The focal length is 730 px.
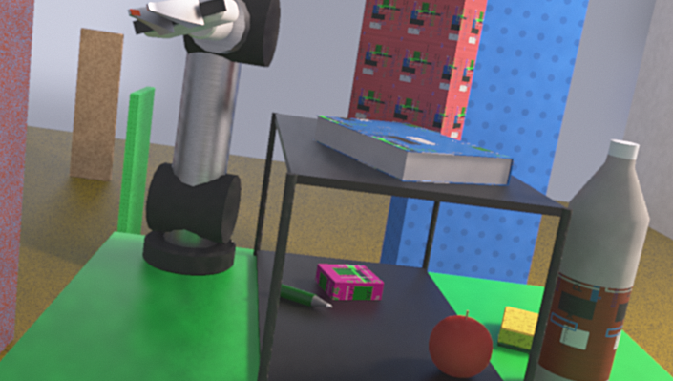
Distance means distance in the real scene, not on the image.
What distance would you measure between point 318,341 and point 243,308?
0.455ft

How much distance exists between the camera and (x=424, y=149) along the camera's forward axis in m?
0.785

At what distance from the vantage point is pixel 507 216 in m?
2.283

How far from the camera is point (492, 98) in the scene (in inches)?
86.52

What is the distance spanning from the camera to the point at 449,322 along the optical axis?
2.771ft

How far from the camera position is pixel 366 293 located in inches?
41.48

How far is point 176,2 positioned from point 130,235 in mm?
513

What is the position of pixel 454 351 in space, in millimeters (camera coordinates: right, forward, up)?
(134, 821, -183)

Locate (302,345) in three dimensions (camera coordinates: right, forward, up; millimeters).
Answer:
(-41, 876, -186)

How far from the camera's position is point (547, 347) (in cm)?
83.8

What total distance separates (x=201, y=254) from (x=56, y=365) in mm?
335

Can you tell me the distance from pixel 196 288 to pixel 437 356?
1.221ft

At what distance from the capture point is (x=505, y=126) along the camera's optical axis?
2219 millimetres

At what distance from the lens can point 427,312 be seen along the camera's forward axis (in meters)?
1.045

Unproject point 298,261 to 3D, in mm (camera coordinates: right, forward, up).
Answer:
(-62, 1185, -115)

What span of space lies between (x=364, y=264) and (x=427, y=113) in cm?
32.8

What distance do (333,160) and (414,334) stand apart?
28.5cm

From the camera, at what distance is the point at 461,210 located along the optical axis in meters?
2.271
